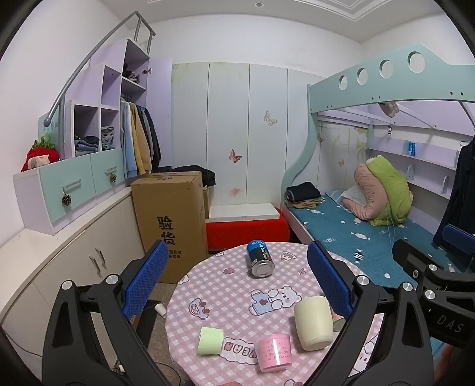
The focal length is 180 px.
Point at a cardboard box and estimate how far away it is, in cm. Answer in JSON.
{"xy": [169, 205], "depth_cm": 106.9}
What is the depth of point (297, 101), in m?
1.628
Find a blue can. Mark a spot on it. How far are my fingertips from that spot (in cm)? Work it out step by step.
Where the fingertips would meet: at (237, 238), depth: about 13.1 cm
Blue can: at (263, 266), depth: about 45.6 cm
Ahead = object depth - fingertip depth = 45.6 - 13.1 = 32.5 cm
Right of the fingertips: about 6.8 cm
Down from the fingertips: about 16.6 cm
Total distance = sqrt(ahead^2 + right^2 + down^2) = sqrt(32.5^2 + 6.8^2 + 16.6^2) = 37.1 cm
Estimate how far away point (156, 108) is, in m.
1.457
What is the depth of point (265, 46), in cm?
143.1
